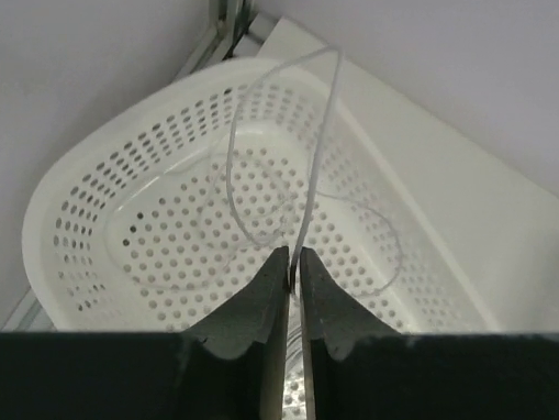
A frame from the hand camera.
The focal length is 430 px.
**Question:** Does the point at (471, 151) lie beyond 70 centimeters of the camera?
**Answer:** no

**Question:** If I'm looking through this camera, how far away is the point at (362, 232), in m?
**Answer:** roughly 0.382 meters

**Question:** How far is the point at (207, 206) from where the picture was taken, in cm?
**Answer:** roughly 37.2 centimeters

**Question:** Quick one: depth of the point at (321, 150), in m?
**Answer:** roughly 0.338 meters

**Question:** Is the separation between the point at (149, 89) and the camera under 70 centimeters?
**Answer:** yes

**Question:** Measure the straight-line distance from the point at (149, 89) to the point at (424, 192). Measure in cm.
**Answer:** roughly 27.1 centimeters

